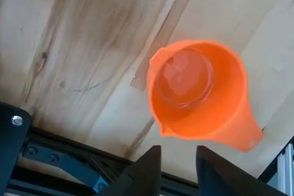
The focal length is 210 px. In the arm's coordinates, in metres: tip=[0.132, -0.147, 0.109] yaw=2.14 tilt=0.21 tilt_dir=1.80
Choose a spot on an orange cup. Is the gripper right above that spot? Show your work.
Orange cup: pixel (196, 94)
Spot straight below the gripper: (156, 105)
Offset right in the image ~ 0.053 m
Offset up in the image ~ -0.009 m, ignoring height (the point only appears above the landing spot because of the viewpoint)
Image right, in the arm's axes = (cos(yaw), sin(yaw)) = (cos(2.14), sin(2.14)) = (-0.539, 0.842)
Image up, in the arm's axes = (-sin(yaw), cos(yaw)) = (-0.842, -0.539)
Move = offset right * image right + offset up * image up = 0.053 * (-0.539, 0.842) + (-0.009) * (-0.842, -0.539) = (-0.021, 0.049) m
New position = tip + move = (0.132, -0.147) + (-0.021, 0.049) = (0.111, -0.098) m
Distance to move = sqrt((-0.021)**2 + 0.049**2) = 0.053 m
Lined up (within 0.02 m)? 0.053 >= 0.02, so no
